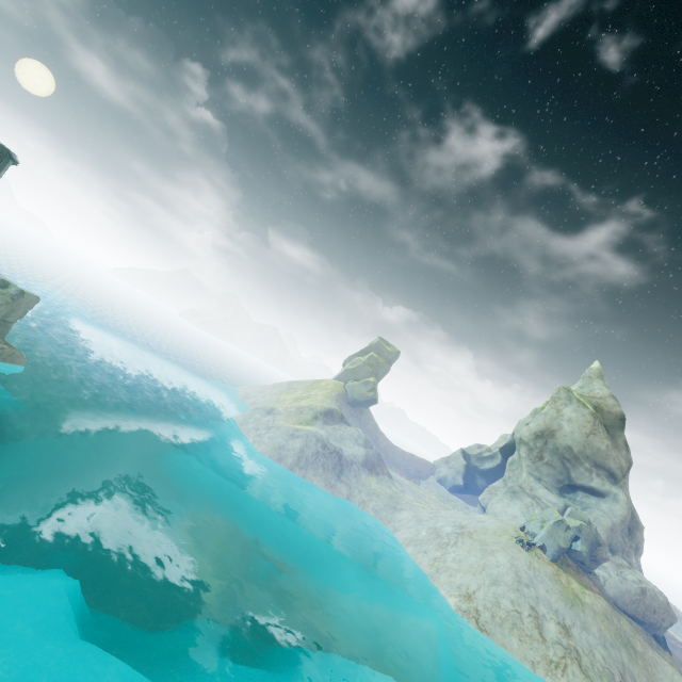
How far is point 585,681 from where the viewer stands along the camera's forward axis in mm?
24953

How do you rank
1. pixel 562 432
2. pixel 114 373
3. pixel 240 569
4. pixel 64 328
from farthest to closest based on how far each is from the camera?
pixel 64 328, pixel 114 373, pixel 562 432, pixel 240 569

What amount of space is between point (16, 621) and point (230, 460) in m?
27.0

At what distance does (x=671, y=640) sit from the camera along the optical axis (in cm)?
4272

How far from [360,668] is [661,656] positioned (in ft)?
108

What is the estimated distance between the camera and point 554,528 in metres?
35.0

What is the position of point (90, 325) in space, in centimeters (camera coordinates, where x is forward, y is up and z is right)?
(7806, 354, -5745)

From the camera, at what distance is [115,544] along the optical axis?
1001 inches

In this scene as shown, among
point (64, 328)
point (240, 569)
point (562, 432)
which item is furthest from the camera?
point (64, 328)

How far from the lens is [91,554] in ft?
71.3

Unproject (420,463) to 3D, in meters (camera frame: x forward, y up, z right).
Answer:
(69.31, -24.80, 16.14)

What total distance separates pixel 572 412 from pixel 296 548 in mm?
40969

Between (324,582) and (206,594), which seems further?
(324,582)

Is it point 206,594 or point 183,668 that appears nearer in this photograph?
point 183,668

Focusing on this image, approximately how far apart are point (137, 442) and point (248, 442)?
12931 mm

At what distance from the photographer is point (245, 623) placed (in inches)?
861

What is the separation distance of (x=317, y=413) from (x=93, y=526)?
30.3 m

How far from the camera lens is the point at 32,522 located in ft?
76.1

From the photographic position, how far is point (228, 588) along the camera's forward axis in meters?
24.9

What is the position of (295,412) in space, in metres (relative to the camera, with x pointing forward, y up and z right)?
(51.28, -10.82, -6.81)

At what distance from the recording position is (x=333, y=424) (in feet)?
169

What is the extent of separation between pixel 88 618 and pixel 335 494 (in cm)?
2730

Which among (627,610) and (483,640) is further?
(627,610)
